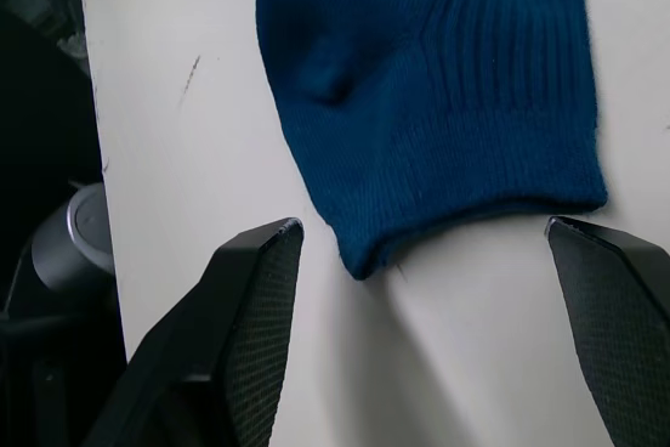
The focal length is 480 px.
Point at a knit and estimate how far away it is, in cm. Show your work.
Position in the image: (421, 24)
Endpoints: (272, 90), (592, 69)
Size in pixels = sqrt((592 - 272)^2 + (90 - 69)^2) = 321 px
Physical size ≈ 8.3 cm
Distance = focal length * physical size / size in pixels = 480 * 8.3 / 321 = 12.4 cm
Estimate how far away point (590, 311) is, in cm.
8.2
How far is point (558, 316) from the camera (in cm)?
9.9
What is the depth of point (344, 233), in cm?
10.8
